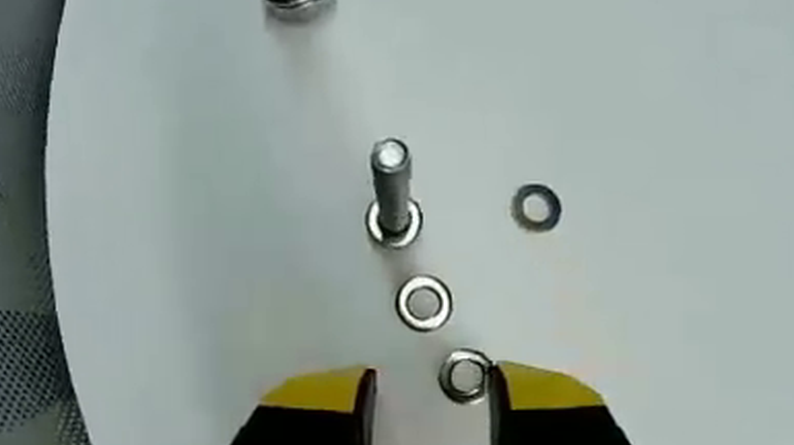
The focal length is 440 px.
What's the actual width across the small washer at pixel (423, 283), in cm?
About 1.8 cm.
